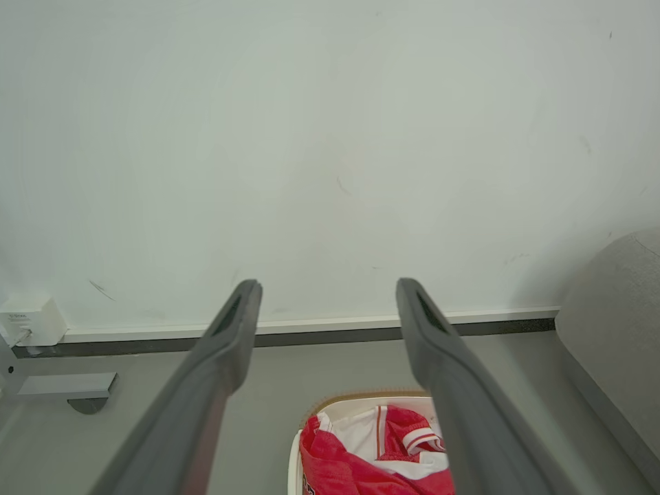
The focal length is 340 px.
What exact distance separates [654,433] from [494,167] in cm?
46.1

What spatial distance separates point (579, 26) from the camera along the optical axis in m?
0.504

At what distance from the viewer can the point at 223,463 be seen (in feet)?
1.688

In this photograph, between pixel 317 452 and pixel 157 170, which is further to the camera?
pixel 157 170

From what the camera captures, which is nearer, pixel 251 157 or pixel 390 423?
pixel 390 423

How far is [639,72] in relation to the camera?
541 mm

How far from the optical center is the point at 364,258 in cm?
67.0

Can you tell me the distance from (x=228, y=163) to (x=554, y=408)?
2.467 feet

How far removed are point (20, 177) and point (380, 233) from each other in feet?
2.063

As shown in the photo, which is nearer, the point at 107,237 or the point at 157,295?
the point at 107,237

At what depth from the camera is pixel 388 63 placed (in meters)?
0.509

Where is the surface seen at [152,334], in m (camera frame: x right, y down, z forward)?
(-0.382, 0.187, 0.702)

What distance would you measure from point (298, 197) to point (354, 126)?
15.0 cm

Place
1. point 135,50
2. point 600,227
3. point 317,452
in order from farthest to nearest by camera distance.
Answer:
point 600,227 > point 135,50 > point 317,452

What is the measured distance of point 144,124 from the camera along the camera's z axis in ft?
1.696

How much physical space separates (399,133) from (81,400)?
73.9 cm

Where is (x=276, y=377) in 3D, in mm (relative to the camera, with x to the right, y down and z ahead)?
(-110, 270, 685)

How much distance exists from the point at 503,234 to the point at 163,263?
668 millimetres

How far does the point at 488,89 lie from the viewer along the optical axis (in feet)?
1.765

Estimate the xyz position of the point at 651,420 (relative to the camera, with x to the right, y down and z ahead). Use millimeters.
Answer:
(455, 244, 453)

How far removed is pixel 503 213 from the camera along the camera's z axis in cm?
64.9

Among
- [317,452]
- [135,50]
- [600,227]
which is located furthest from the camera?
[600,227]

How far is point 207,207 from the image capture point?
1.942 ft
